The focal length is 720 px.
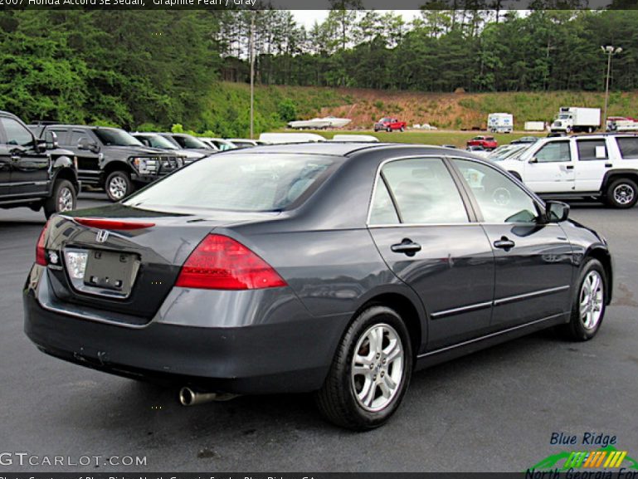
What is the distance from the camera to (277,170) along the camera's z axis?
4.29 metres

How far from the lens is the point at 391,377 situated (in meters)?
4.00

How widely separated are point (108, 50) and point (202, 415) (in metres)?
46.2

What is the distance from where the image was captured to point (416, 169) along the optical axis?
4537mm

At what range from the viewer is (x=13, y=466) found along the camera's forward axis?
3388 millimetres

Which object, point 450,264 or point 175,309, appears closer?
point 175,309

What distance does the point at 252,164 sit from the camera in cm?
450

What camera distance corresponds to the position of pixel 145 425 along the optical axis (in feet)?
12.8

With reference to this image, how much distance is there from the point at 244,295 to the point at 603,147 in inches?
687

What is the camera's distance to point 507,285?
4799 millimetres

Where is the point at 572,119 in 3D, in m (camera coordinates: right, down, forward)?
(27.64, -13.14, 78.82)

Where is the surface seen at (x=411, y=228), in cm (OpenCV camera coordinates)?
(54, -6, 420)

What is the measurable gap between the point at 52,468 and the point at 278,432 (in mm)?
1125

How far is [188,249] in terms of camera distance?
340 cm

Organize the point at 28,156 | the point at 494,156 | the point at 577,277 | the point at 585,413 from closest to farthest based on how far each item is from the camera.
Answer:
the point at 585,413
the point at 577,277
the point at 28,156
the point at 494,156

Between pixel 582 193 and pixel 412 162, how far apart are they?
1566 centimetres

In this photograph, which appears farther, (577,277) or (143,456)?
(577,277)

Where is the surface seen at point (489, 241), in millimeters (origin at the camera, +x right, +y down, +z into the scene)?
(1110, 11, 4685)

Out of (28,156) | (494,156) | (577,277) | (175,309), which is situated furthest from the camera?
(494,156)

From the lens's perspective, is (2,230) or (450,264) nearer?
(450,264)

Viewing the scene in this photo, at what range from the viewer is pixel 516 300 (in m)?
4.90

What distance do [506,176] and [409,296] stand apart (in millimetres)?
1699

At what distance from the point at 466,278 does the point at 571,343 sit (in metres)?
1.87
